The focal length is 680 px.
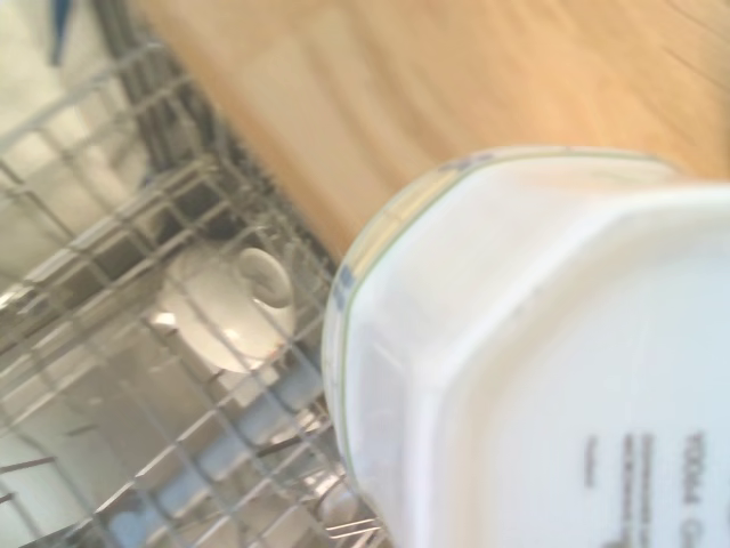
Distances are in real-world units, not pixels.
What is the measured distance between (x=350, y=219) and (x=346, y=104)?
0.113 feet

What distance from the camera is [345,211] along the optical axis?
0.194 metres

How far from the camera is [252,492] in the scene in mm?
440

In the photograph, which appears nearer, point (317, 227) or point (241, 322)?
point (317, 227)

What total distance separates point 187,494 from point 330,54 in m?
0.335

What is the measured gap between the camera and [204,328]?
0.715 meters

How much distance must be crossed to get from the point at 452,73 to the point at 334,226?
0.060m

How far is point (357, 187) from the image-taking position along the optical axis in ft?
0.641

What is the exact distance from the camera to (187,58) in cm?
20.3

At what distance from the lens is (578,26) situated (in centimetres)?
22.0

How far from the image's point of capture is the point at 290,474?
464 millimetres

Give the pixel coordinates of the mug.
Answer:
(217, 314)

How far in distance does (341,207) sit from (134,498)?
32.8 centimetres

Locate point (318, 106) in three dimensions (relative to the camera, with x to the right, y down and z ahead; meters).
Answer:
(-0.016, -0.049, 0.197)

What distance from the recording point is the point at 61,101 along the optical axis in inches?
12.55

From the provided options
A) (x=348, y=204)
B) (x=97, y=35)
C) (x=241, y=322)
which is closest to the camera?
(x=348, y=204)

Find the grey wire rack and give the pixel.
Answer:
[124, 378]

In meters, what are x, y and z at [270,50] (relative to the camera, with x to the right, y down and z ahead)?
(-0.030, -0.065, 0.197)

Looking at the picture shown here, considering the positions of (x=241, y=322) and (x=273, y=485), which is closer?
(x=273, y=485)
